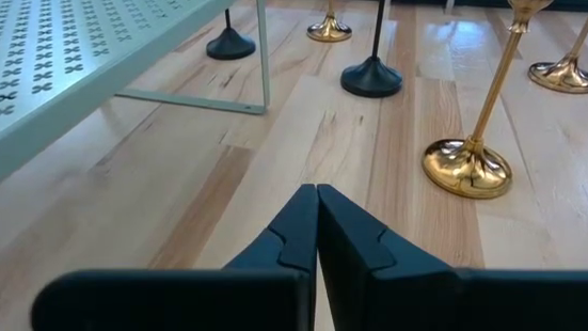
To bring the gold candlestick @ (467, 169) to the gold holder @ (559, 76), should the robot move it toward the left or the right side of the image?

right

What vertical direction in the picture is the gold holder @ (559, 76) from the gold candlestick @ (467, 169), up or down?

up

